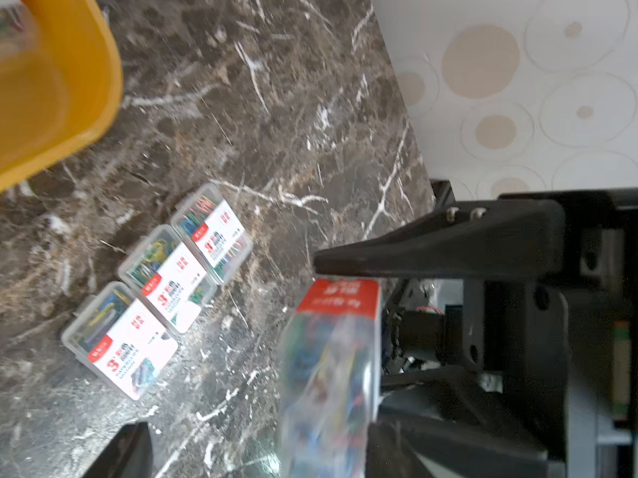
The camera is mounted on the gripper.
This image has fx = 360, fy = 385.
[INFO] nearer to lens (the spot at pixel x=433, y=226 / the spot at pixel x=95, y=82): The spot at pixel x=433, y=226.
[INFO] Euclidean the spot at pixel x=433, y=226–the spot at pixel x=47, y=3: 10 inches.
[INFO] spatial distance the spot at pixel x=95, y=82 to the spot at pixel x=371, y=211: 16 inches.
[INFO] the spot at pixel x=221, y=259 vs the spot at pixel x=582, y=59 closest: The spot at pixel x=221, y=259.
